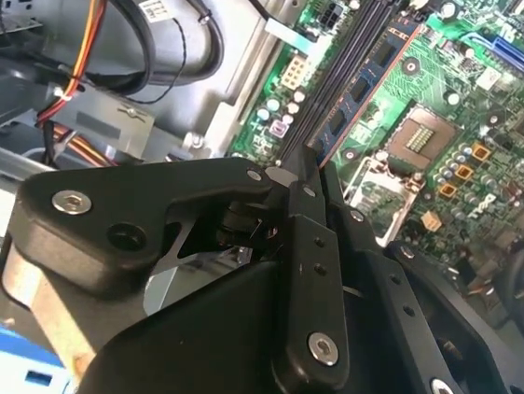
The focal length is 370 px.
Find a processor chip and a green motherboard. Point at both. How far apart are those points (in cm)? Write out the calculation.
Processor chip: pixel (423, 133), depth: about 26.7 cm
Green motherboard: pixel (448, 160), depth: about 27.8 cm
Gap in the image plane: about 2.9 cm
Depth gap = 27.8 - 26.7 = 1.1 cm
Distance = sqrt(gap in the image plane^2 + depth gap^2) = sqrt(2.9^2 + 1.1^2) = 3.1 cm
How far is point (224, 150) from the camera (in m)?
0.28
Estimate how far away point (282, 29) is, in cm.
21.9
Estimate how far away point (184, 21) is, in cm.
24.3
